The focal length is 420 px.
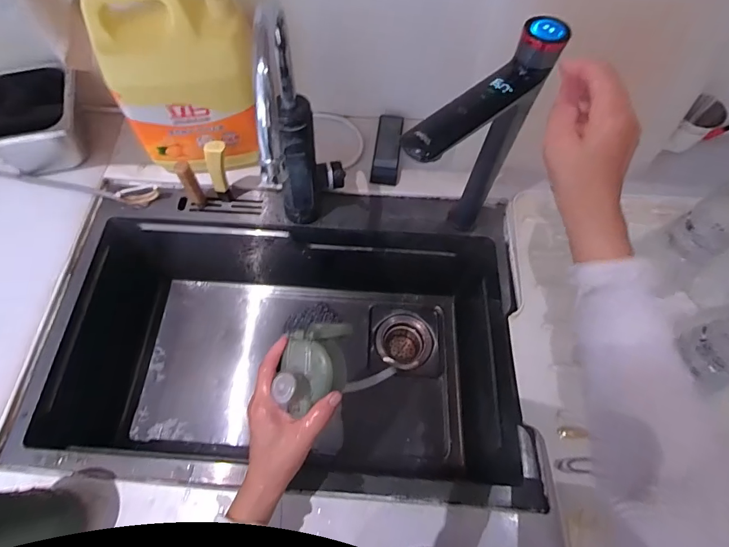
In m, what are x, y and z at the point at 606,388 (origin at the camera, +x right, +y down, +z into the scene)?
(0.182, 0.087, 0.330)

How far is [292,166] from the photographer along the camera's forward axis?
0.55 meters

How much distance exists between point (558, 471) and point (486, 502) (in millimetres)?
94

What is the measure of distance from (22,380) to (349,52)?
68.3 centimetres

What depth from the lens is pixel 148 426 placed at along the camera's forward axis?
709 millimetres

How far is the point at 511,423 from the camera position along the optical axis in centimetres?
57.2

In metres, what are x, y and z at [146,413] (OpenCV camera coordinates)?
(-0.388, 0.248, 0.717)

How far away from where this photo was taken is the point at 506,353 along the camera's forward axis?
0.61 meters

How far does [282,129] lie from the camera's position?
497 millimetres

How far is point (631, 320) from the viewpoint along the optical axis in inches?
12.51

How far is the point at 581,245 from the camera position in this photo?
34.1 cm

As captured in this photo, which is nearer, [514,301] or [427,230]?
[514,301]

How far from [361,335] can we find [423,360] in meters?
0.13

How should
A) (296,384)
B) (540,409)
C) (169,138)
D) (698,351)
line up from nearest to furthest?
1. (296,384)
2. (698,351)
3. (540,409)
4. (169,138)

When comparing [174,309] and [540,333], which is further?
[174,309]

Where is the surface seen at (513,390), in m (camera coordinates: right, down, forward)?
(0.197, 0.156, 0.574)

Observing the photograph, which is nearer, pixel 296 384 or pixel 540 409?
pixel 296 384

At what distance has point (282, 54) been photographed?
17.22 inches

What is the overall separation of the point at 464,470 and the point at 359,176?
520 millimetres

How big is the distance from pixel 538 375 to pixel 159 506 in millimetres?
495

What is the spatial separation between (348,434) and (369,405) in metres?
0.06

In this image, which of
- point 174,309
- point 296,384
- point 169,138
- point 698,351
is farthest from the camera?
point 174,309

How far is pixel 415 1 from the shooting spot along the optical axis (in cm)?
67.0
